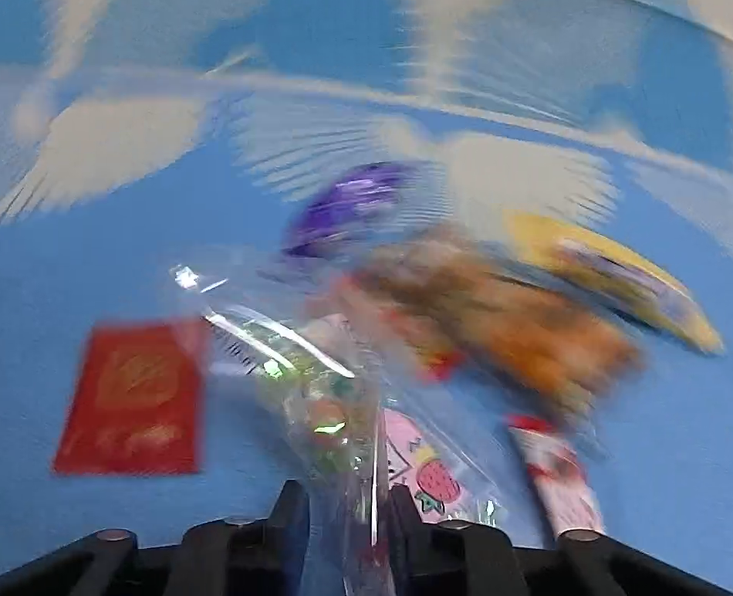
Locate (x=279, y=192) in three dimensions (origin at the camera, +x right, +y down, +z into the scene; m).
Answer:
(-0.052, -0.064, 0.342)

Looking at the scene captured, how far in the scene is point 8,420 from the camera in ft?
0.63

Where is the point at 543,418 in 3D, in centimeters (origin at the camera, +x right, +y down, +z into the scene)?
(6.8, 4.4, 20.9)

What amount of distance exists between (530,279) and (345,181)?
0.378ft

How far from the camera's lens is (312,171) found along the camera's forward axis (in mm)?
363

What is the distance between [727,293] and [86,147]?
436 mm

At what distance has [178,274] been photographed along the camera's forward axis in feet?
0.89

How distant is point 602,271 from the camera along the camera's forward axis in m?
0.25

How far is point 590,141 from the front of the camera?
0.42 m

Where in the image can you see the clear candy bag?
[354,431]

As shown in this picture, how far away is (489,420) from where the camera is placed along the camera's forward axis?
0.21m

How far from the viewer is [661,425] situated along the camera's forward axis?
0.688 feet

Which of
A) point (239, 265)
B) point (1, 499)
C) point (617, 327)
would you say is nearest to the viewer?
point (1, 499)

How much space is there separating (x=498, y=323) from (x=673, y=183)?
27.6 centimetres

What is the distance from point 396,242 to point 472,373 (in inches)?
3.21

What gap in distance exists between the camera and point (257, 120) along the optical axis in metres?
0.40

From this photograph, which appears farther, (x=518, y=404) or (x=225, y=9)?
(x=225, y=9)

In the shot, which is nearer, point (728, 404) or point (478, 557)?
point (478, 557)
